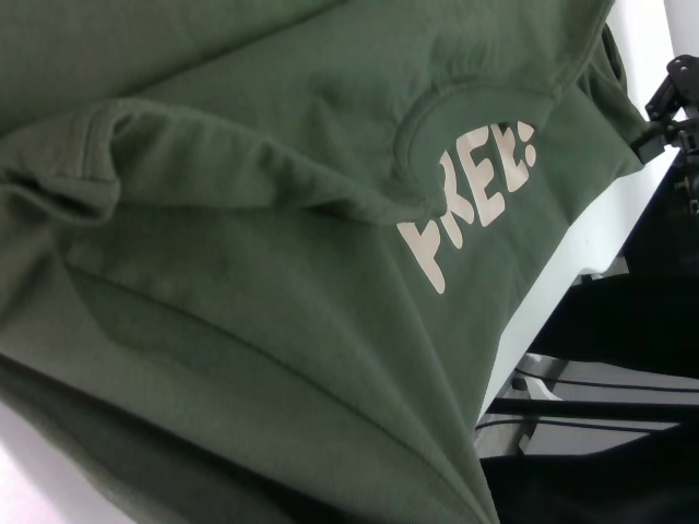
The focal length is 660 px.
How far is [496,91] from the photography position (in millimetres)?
400

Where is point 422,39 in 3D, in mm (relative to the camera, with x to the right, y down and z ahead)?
(39, -112, 331)

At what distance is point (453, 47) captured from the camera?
0.356 meters

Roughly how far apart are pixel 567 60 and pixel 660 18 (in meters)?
0.334

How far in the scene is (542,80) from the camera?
17.84 inches

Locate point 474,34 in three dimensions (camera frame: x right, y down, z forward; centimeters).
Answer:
(7.3, -12.8, 37.0)

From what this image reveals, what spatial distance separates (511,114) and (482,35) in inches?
2.34

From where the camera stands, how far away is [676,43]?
0.771 metres

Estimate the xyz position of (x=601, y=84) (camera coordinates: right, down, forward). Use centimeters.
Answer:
(21.5, -15.1, 55.8)

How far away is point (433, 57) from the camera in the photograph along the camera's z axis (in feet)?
1.122

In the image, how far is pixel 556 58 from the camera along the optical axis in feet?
1.564

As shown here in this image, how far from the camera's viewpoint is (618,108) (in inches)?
22.53

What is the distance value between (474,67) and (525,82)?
0.235ft

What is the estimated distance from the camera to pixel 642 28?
674 millimetres

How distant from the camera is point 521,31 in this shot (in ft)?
1.406
